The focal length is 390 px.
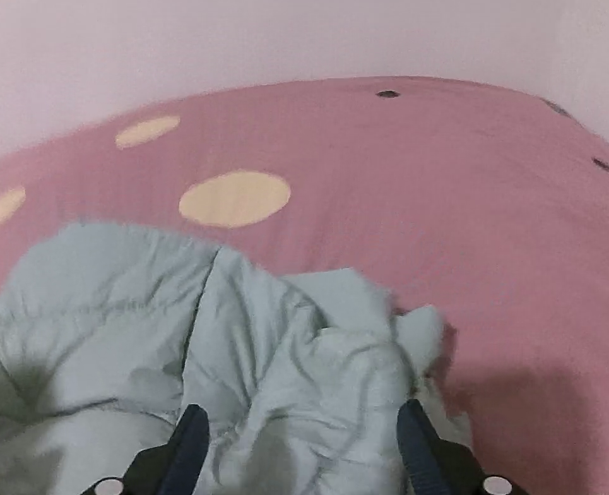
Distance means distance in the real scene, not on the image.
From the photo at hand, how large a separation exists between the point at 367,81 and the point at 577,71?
1.397 ft

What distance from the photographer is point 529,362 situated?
0.20 metres

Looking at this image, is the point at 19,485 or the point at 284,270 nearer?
the point at 19,485

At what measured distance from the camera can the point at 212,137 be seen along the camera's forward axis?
0.49 metres

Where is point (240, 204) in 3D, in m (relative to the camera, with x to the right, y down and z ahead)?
(-0.058, -0.040, 0.351)

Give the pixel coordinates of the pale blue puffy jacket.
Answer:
[272,372]

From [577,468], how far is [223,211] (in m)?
0.33

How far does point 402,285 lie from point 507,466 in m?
0.14

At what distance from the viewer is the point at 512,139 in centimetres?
44.7

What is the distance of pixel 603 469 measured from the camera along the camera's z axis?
135 mm

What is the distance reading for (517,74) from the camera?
26.24 inches

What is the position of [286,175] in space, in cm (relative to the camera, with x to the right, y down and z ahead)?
(-1.8, -7.3, 38.7)

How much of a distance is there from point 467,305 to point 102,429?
0.23m

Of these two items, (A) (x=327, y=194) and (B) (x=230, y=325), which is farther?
(A) (x=327, y=194)

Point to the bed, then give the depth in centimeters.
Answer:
(520, 245), 28.0 centimeters

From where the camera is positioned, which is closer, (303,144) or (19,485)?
(19,485)

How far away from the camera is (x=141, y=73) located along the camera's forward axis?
24.76 inches

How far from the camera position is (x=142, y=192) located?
1.304 feet

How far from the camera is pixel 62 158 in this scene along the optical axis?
54.7 centimetres
